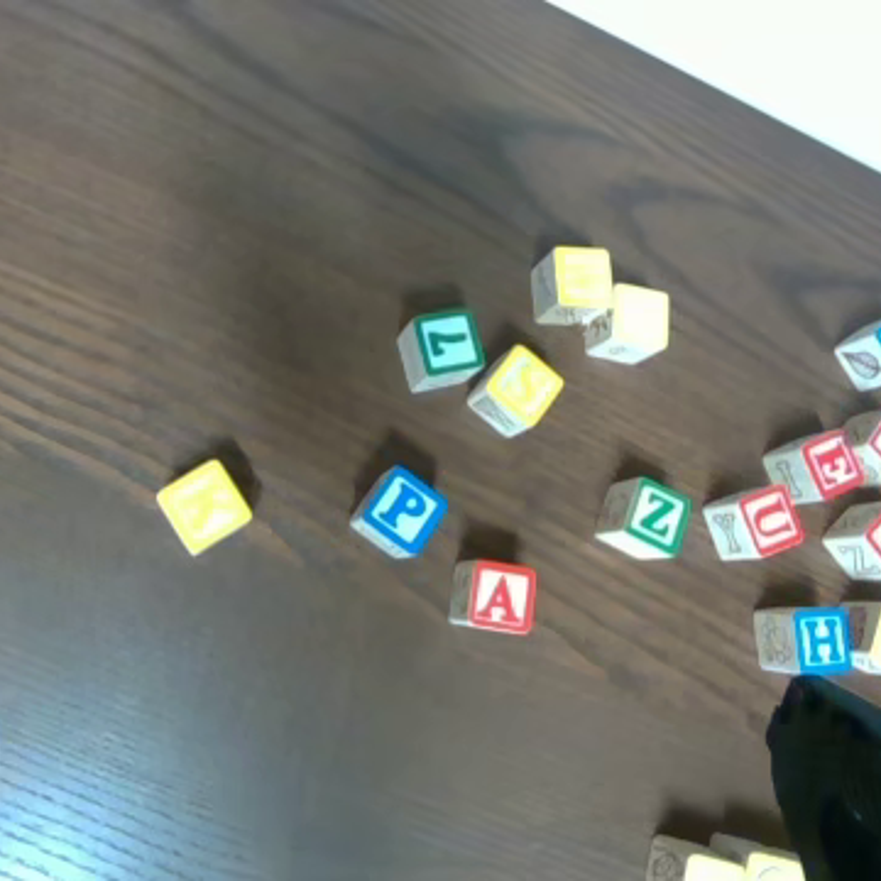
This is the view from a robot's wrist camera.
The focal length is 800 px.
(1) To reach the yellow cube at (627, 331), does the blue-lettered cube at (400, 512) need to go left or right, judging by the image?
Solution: right
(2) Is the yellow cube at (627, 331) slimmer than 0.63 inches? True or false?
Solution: false
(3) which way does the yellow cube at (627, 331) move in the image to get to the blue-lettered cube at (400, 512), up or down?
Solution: down
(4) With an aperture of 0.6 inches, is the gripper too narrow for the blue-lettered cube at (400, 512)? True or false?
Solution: true
